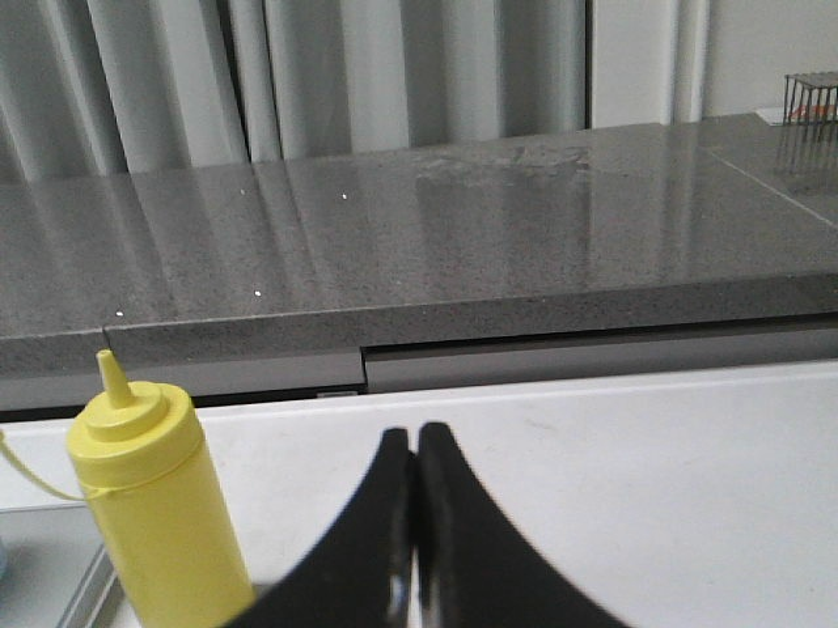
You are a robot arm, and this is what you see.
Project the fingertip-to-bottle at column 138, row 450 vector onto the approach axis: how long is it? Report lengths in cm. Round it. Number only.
16
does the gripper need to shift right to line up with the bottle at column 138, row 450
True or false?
false
